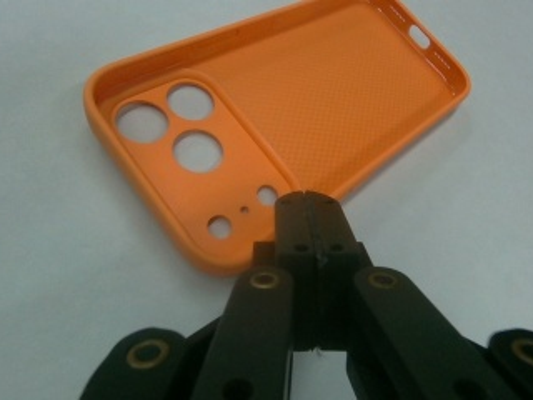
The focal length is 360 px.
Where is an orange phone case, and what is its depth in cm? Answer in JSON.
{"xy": [330, 79], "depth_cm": 15.3}
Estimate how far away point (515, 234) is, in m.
0.16
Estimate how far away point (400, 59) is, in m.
0.17
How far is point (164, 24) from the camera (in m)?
0.14
